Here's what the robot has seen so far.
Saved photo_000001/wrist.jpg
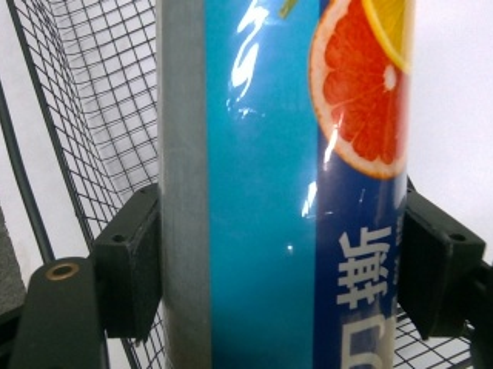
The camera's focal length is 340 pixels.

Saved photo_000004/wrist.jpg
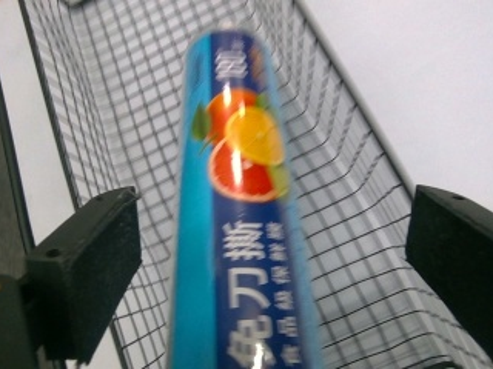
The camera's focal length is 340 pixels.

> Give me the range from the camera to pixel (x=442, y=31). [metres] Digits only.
0.232
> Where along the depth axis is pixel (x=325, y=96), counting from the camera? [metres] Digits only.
0.227
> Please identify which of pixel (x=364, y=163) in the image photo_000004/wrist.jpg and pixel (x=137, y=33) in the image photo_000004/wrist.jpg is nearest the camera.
pixel (x=364, y=163) in the image photo_000004/wrist.jpg
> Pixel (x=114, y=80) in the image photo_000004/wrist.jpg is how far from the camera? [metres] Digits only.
0.275
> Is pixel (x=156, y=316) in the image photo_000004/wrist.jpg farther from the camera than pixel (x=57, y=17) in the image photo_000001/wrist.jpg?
no
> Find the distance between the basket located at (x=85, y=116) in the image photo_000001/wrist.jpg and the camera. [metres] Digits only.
0.246
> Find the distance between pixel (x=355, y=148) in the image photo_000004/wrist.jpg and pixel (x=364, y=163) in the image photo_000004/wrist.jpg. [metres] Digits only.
0.012
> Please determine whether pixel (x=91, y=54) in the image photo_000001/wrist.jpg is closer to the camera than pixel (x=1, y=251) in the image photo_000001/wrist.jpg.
yes
